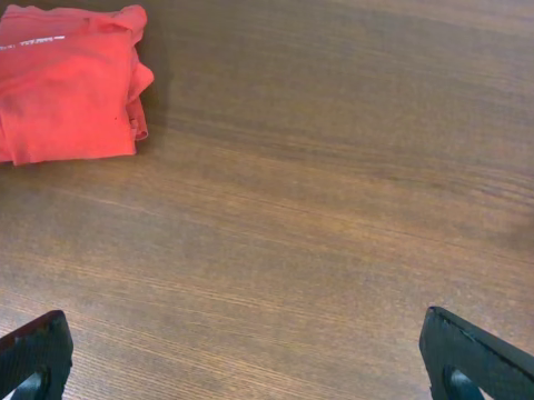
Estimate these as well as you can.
Depth-wise, along the approach, the fabric near (61,79) lies in front of the fingers by 32 centimeters.
In the eye-in-hand camera, the up/down gap between the gripper's aim and the fabric near (61,79) is 2 centimeters up.
Centering the tool tip on the fabric near (61,79) calls for a sideways translation of 20 centimeters to the left.
